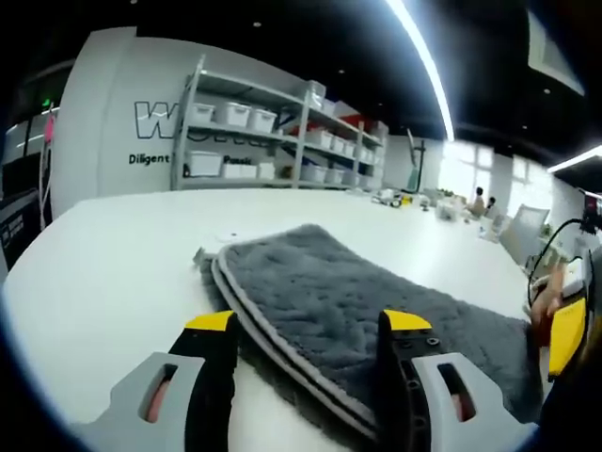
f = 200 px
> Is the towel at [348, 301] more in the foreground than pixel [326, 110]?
yes
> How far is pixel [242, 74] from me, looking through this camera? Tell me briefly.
I'd estimate 2.131 m.
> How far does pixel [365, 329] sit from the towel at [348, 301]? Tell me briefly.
Approximately 0.033 m.
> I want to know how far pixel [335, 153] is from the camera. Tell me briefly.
Depth: 3.010 m.
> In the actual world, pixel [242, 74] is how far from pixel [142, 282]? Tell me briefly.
Somewhere around 3.022 m.
